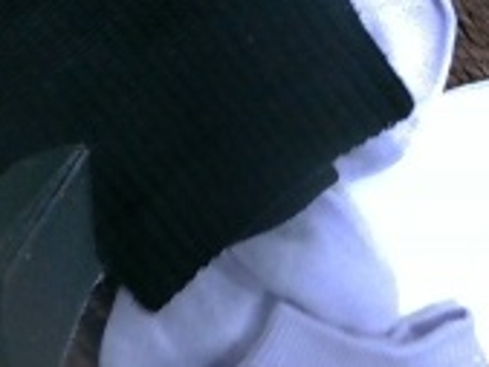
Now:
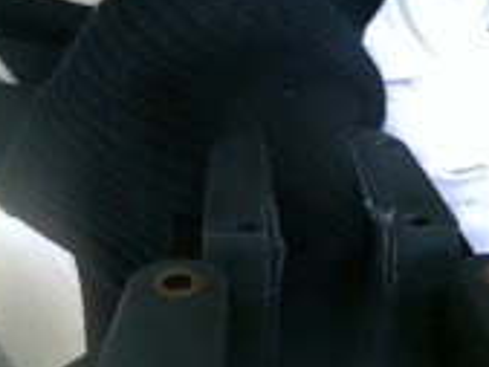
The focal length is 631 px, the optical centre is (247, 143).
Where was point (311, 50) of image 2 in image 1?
moved
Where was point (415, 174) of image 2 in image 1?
on the gripper
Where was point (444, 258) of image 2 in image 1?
on the gripper
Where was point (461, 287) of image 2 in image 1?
on the gripper
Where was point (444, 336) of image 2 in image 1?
on the gripper
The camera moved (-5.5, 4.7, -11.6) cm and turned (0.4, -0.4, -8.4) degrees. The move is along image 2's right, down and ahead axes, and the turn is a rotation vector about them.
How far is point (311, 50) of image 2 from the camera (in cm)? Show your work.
Same point in image 1: it moved, so can't triangulate
Estimated depth: about 12.2 cm
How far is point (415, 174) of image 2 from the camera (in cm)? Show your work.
Same point in image 1: it moves with the camera, so can't triangulate
Estimated depth: about 9.1 cm
